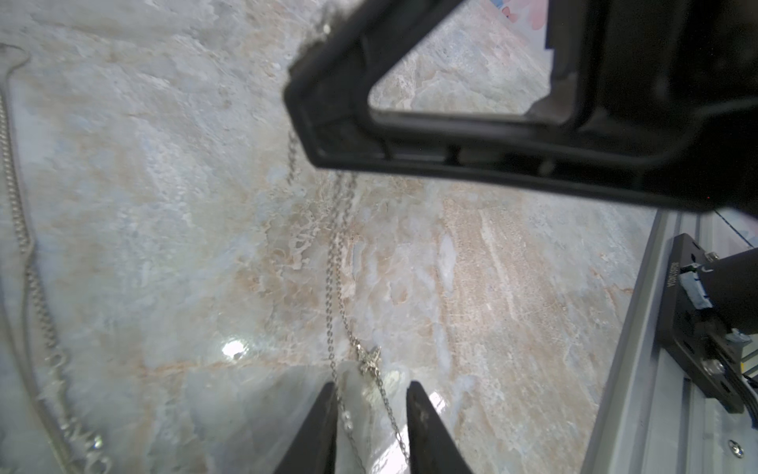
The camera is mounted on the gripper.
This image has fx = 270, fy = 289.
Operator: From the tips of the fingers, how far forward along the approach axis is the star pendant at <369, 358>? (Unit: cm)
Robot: About 2.3 cm.
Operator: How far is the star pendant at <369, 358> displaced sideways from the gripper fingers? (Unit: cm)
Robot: Left 0.2 cm.
